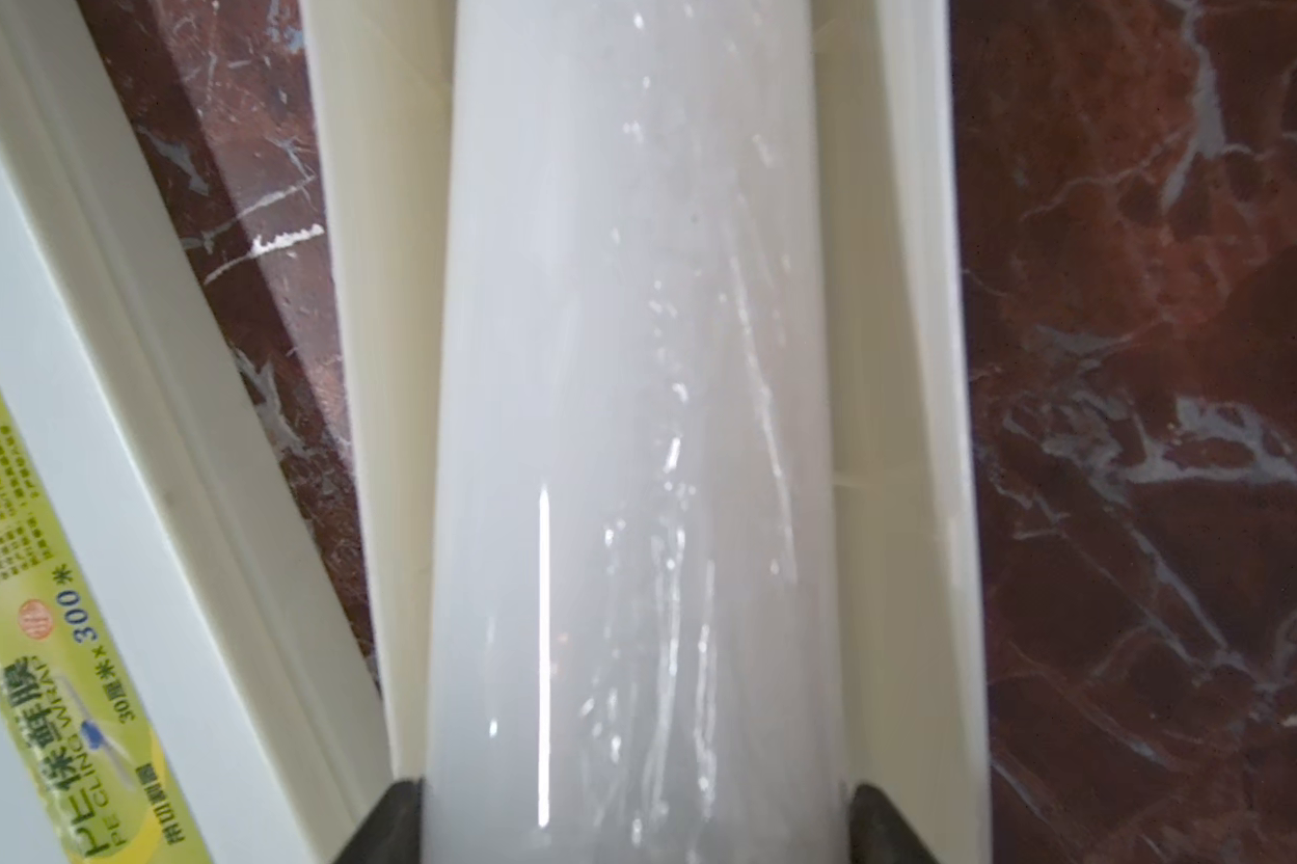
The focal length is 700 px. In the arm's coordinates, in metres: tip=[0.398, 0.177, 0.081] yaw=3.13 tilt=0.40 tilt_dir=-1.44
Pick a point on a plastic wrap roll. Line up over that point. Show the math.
Plastic wrap roll: at (627, 328)
Where the gripper would land: (633, 812)
Error right in the image ≈ -0.001 m
Error up in the image ≈ 0.060 m
Image right, in the arm's axes = (cos(yaw), sin(yaw)) = (cos(3.13), sin(3.13)) = (-1.000, 0.012)
Image up, in the arm's axes = (-sin(yaw), cos(yaw)) = (-0.012, -1.000)
Move = error right × image right + error up × image up = -0.001 × (-1.000, 0.012) + 0.060 × (-0.012, -1.000) = (0.000, -0.060) m
Target = tip + move = (0.398, 0.177) + (0.000, -0.060) = (0.398, 0.117) m
Distance to move = √(0.000² + (-0.060)²) = 0.060 m
Lined up to begin with (within 0.02 m)? 0.060 ≥ 0.02, so no
